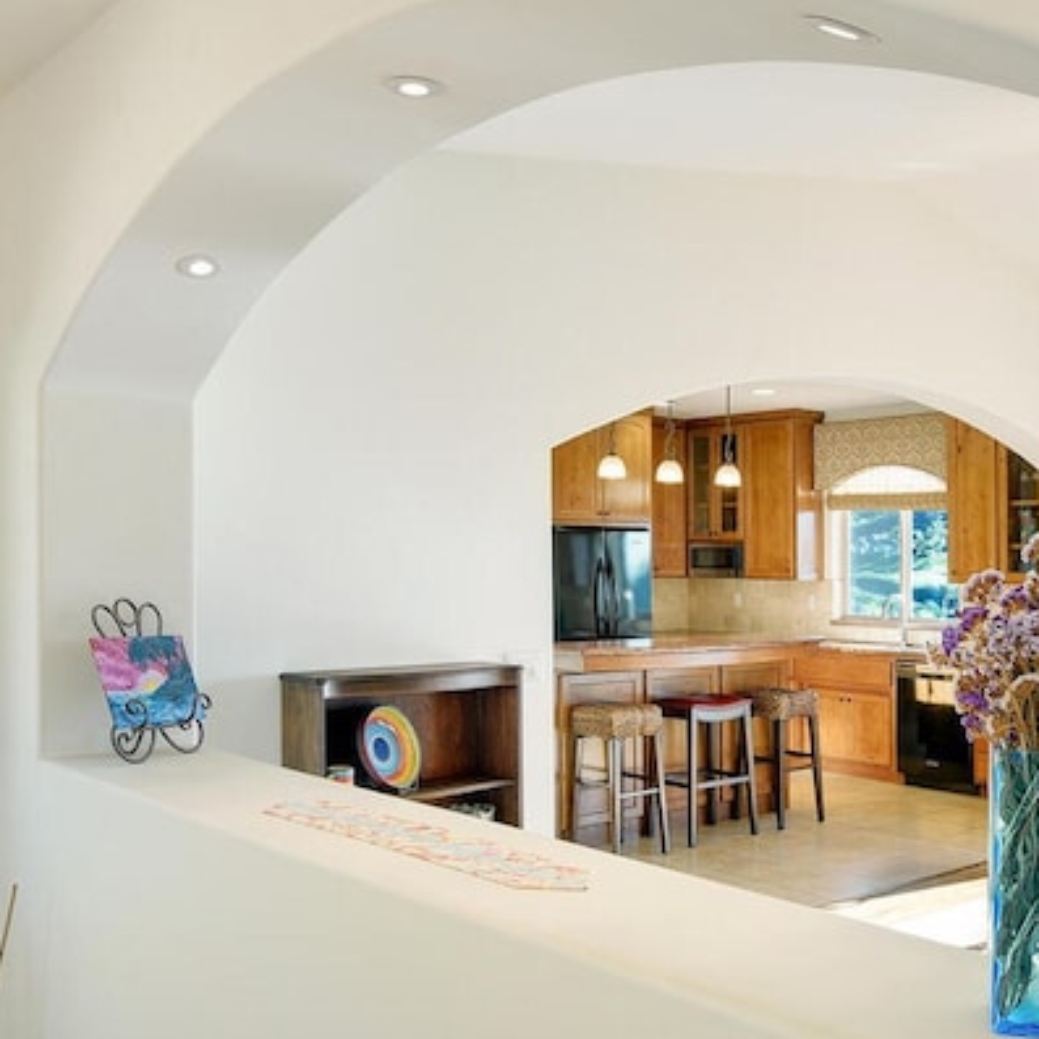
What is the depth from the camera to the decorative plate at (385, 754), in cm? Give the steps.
Edge pixels: (389, 705), (389, 790)
True size across the line of sight ≈ 28.4 cm
Size in the image = 790 - 705 = 85 px
Focal length ≈ 1320 px
Depth = focal length × true size / size in the image = 1320 × 28.4 / 85 = 441.0 cm
